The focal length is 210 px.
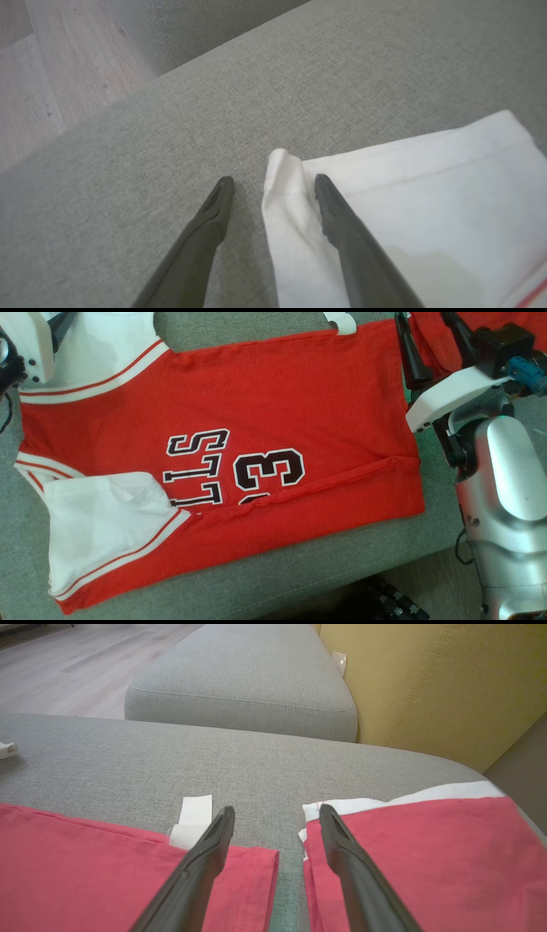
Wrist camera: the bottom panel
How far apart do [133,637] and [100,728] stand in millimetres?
2355

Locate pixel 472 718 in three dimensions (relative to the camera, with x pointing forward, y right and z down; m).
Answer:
(0.387, 0.381, -0.145)

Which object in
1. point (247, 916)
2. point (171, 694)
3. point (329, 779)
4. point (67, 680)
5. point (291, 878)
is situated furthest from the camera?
point (67, 680)

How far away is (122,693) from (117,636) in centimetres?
130.5

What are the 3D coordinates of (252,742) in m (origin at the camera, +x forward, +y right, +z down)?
(0.282, -0.030, -0.071)

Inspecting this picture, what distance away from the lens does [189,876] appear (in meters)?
0.069

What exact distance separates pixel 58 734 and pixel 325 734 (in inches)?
17.92

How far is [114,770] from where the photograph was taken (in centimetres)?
20.5

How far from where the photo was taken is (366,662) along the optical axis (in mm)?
523

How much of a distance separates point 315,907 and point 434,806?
0.349 ft

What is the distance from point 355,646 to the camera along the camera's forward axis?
24.52 inches

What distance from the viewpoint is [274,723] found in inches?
18.31

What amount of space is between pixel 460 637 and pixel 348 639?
475mm

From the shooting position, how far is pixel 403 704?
402 mm

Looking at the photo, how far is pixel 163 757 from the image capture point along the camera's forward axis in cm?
22.9

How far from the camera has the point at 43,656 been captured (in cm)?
142.5

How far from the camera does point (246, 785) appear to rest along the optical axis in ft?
0.690

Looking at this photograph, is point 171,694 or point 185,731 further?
point 171,694

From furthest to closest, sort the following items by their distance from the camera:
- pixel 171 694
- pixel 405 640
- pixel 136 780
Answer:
pixel 171 694
pixel 405 640
pixel 136 780

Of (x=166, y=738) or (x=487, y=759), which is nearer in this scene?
(x=166, y=738)

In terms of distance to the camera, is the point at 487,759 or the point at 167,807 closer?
the point at 167,807

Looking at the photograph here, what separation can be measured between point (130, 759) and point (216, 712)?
27.2 cm

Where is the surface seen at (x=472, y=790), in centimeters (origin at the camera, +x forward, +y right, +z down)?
(15.2, 14.8, -0.3)
